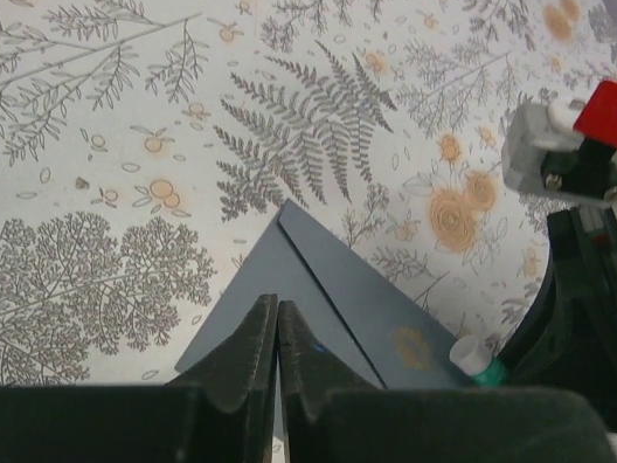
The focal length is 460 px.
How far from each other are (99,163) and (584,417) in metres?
0.224

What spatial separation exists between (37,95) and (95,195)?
55 millimetres

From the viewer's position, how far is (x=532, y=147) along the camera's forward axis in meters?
0.178

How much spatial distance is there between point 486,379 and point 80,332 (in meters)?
0.215

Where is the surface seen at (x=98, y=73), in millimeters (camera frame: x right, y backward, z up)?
(-106, -228, 80)

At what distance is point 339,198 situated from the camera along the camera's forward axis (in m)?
0.279

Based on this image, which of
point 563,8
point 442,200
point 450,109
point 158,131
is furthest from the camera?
point 563,8

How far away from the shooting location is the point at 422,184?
31.5 cm

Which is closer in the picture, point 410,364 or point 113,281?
point 113,281

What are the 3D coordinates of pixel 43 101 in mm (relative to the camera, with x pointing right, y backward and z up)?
(-125, -211, 62)

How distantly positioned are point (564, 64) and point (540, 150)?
1.118 ft

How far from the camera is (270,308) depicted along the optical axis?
130mm

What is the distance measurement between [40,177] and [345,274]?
0.532 ft

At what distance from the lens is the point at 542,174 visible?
17.5cm

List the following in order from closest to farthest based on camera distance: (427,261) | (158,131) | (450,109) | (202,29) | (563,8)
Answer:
(158,131) < (202,29) < (427,261) < (450,109) < (563,8)

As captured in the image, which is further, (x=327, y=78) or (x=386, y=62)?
(x=386, y=62)

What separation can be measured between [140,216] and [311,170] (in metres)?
0.104

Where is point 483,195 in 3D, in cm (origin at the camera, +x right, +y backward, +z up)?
(12.7, -34.2, 2.6)

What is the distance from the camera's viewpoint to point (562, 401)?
34mm

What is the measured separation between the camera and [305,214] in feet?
0.850

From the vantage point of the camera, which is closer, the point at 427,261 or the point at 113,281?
the point at 113,281

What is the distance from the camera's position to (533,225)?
361 mm

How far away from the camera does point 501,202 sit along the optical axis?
350mm
